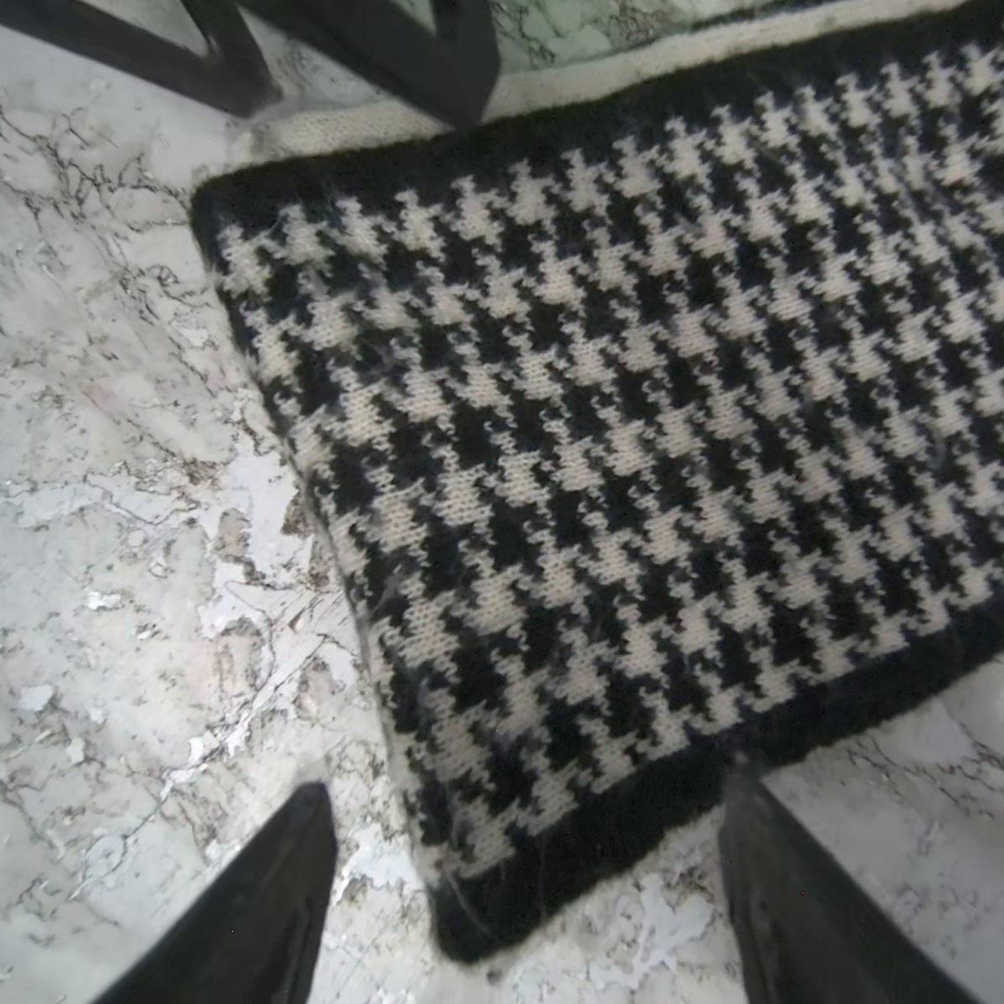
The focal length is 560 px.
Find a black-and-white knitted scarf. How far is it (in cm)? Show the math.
Location: (746, 371)
Opposite edges: (696, 69), (913, 702)
Apparent span = √((913 - 696)² + (702 - 69)²) = 669 px
True span ≈ 19.0 cm
Depth = focal length · true span / apparent span = 560 · 19.0 / 669 = 15.9 cm
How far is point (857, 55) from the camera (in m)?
0.18
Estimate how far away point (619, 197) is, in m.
0.17
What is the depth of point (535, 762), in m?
0.15
